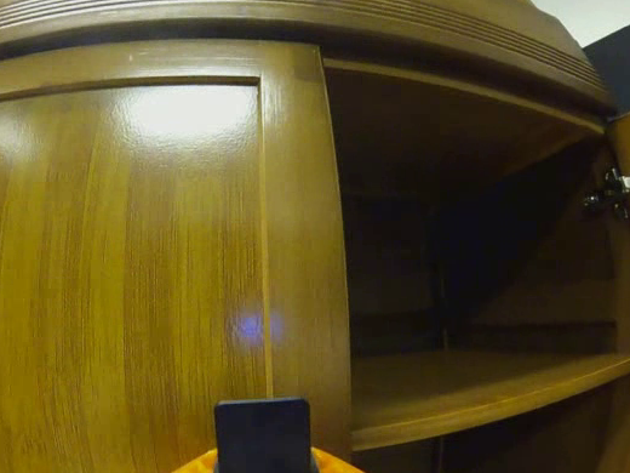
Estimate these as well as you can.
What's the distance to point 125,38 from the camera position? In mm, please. 157 millimeters.
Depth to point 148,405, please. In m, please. 0.116 meters.
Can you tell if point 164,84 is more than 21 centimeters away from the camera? No.
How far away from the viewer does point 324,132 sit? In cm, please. 16.3 centimeters.
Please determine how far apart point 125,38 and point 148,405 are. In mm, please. 194 millimeters.
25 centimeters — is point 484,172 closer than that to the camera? No.
